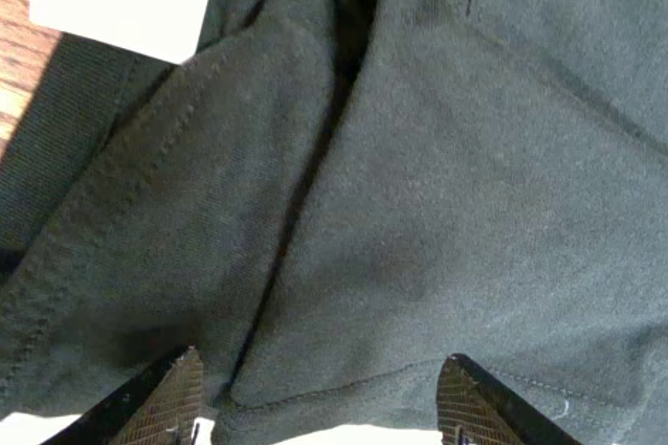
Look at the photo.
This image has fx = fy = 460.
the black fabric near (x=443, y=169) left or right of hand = right
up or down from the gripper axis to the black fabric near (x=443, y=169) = up
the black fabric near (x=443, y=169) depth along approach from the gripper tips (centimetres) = 5.3
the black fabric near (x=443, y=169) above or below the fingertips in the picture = above
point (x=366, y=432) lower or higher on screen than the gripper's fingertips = lower
